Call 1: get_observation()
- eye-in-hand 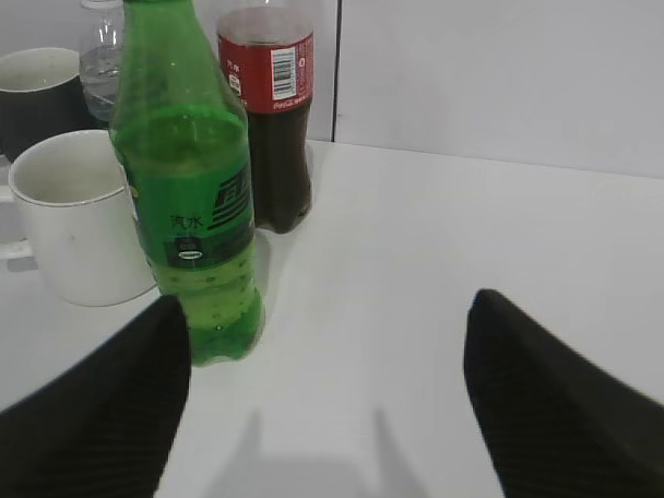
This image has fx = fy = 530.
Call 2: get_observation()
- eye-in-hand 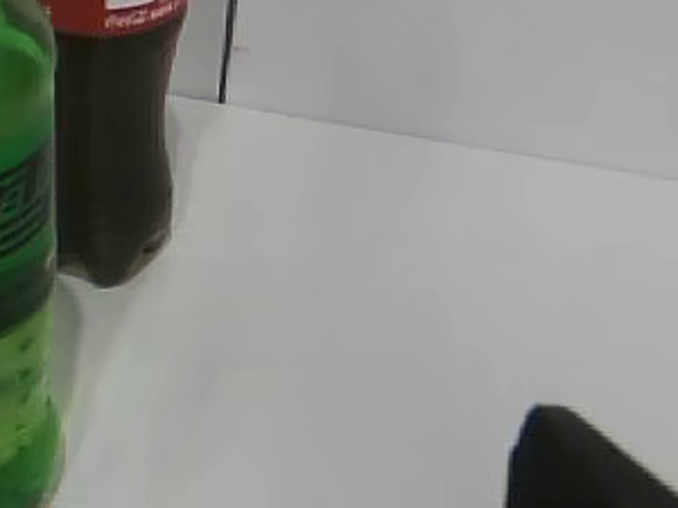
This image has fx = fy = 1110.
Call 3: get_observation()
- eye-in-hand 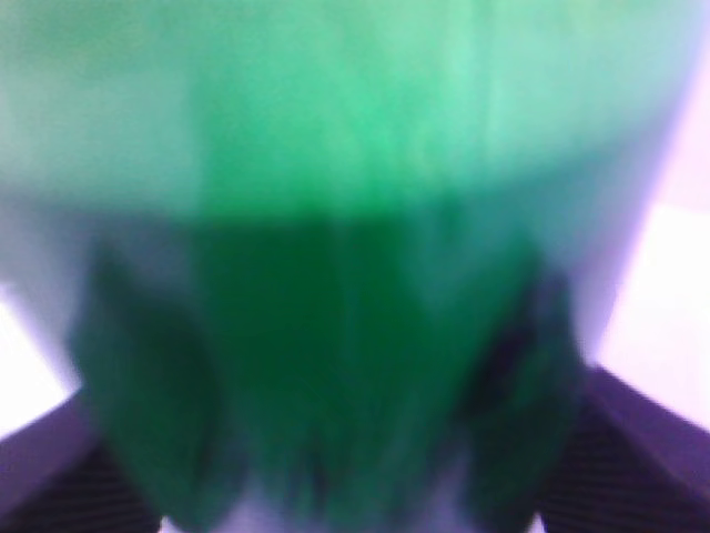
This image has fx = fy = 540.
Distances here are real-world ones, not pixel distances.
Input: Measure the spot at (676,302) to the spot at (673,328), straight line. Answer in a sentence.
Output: Measured in 3D, the distance from the spot at (676,302) to the spot at (673,328) is 1.1 cm.
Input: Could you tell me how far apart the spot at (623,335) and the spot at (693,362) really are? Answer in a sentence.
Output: The estimated distance from the spot at (693,362) to the spot at (623,335) is 1.7 cm.
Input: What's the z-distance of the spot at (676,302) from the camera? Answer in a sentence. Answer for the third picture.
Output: From where the picture was taken, the spot at (676,302) is about 15.7 cm away.
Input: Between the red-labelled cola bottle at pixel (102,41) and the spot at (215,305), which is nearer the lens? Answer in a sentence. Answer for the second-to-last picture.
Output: Between the spot at (215,305) and the red-labelled cola bottle at pixel (102,41), the one that comes first in depth is the red-labelled cola bottle at pixel (102,41).
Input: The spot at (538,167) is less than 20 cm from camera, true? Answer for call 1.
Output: nope
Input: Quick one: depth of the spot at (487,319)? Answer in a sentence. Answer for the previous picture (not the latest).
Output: The depth of the spot at (487,319) is 38.4 cm.
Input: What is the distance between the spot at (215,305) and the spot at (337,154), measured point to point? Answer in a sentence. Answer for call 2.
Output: The Euclidean distance from the spot at (215,305) to the spot at (337,154) measures 10.7 cm.
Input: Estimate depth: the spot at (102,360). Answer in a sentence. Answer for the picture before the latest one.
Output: The estimated depth of the spot at (102,360) from the camera is 34.6 cm.
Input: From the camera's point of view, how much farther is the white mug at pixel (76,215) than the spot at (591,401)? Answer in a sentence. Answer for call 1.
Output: Depth-wise, the white mug at pixel (76,215) exceeds the spot at (591,401) by 20.7 cm.
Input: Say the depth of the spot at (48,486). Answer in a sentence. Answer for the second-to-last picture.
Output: The photo places the spot at (48,486) at a depth of 29.9 cm.
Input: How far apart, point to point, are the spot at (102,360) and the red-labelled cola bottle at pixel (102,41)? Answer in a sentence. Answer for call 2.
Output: distance from the spot at (102,360) to the red-labelled cola bottle at pixel (102,41) is roughly 10.0 cm
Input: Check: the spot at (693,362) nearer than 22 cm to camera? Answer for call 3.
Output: yep
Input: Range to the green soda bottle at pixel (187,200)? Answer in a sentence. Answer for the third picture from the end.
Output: Along the camera's viewing axis, the green soda bottle at pixel (187,200) is 20.9 cm out.
